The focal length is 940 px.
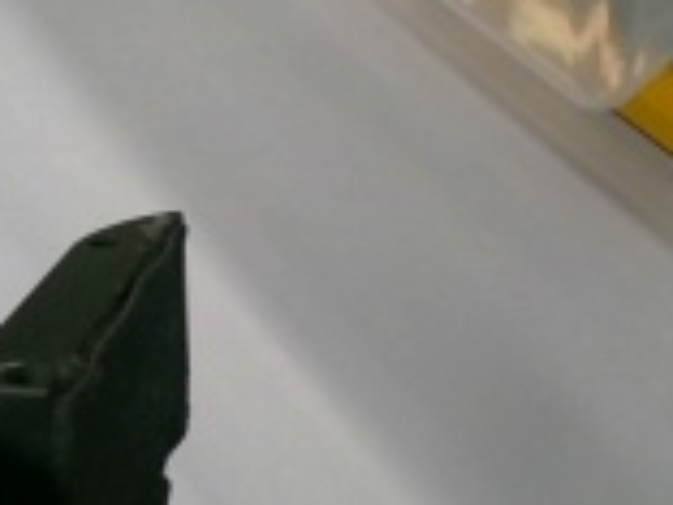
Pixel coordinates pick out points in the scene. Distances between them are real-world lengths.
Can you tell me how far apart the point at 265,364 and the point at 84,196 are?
8.8 centimetres

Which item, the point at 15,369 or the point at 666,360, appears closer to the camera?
the point at 15,369

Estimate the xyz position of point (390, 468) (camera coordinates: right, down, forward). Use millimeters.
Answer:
(15, 57, 253)

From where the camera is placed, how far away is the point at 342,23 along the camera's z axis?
12.89 inches

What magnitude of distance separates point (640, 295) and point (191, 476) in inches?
5.31

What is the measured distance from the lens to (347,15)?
12.95 inches

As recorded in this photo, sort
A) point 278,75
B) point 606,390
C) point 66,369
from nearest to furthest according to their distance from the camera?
1. point 66,369
2. point 606,390
3. point 278,75

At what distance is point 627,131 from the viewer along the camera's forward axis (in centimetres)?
29.0

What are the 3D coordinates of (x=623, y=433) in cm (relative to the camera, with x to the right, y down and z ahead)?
(7.6, 4.8, 24.8)

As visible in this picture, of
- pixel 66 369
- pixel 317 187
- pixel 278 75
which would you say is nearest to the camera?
pixel 66 369

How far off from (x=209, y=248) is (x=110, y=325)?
21.5cm

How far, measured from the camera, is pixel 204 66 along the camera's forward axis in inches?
12.89

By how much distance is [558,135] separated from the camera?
293mm

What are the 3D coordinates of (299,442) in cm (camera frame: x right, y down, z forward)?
(-1.0, 5.2, 26.0)

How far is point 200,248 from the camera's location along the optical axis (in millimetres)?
294

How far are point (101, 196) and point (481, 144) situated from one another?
0.124m

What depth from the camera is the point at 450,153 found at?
0.972ft

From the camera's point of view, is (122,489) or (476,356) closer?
(122,489)

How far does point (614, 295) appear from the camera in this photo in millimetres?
266

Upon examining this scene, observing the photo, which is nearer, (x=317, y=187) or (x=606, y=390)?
(x=606, y=390)

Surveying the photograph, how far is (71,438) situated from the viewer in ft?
0.232

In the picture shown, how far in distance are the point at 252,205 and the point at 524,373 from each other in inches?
3.93
